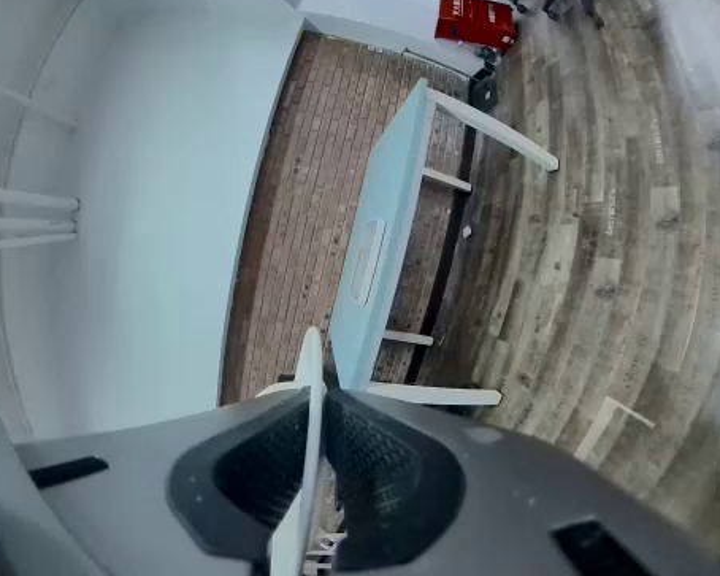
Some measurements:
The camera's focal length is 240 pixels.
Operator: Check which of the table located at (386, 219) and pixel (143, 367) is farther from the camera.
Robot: pixel (143, 367)
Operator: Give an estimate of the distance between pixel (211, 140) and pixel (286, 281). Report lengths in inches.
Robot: 41.8 inches
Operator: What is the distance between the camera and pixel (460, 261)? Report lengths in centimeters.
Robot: 166.6 centimeters
